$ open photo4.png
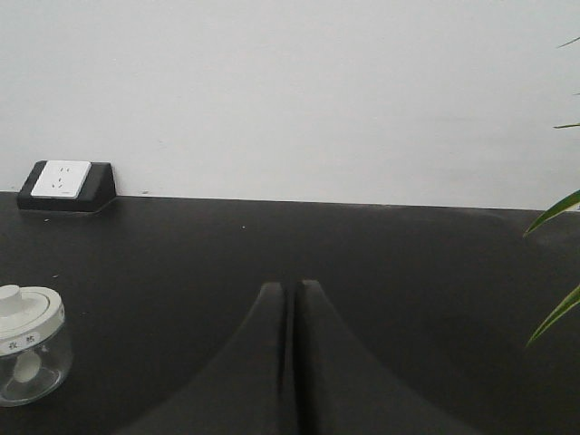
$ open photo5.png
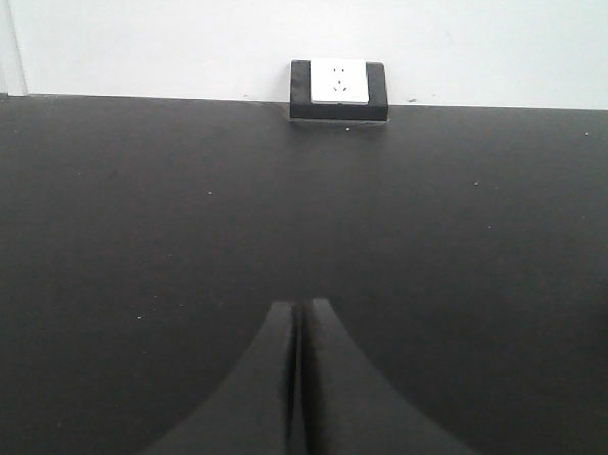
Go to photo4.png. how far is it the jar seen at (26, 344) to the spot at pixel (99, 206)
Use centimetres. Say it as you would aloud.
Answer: forty-eight centimetres
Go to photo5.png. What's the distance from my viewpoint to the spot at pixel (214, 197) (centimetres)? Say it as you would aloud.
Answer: fifty centimetres
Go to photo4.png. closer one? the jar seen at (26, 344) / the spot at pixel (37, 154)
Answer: the jar seen at (26, 344)
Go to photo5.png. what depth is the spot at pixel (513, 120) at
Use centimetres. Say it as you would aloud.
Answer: seventy-seven centimetres
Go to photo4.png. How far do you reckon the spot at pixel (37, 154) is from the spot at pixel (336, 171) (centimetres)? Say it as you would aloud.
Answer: fifty-eight centimetres
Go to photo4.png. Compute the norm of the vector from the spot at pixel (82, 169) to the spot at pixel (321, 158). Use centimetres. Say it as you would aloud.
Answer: forty-five centimetres
